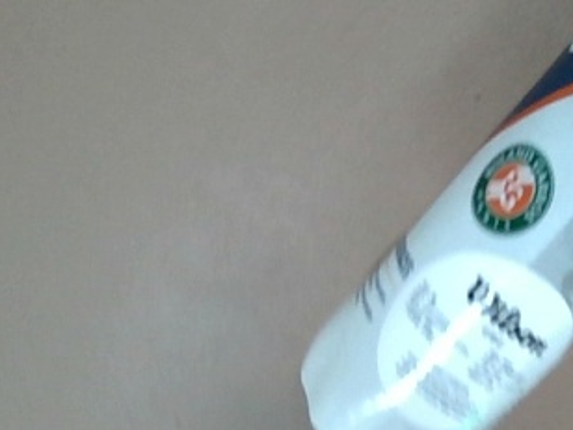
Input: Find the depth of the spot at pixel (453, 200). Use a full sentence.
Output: From the look of it, the spot at pixel (453, 200) is 22.7 cm from the camera.
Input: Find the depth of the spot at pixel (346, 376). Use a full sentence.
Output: From the look of it, the spot at pixel (346, 376) is 24.1 cm from the camera.
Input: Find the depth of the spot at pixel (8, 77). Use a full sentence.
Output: From the look of it, the spot at pixel (8, 77) is 33.9 cm from the camera.
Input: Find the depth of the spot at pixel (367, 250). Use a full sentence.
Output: From the look of it, the spot at pixel (367, 250) is 31.6 cm from the camera.
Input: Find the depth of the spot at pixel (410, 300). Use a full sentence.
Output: From the look of it, the spot at pixel (410, 300) is 22.5 cm from the camera.
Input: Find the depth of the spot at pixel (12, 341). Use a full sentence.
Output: From the look of it, the spot at pixel (12, 341) is 38.4 cm from the camera.
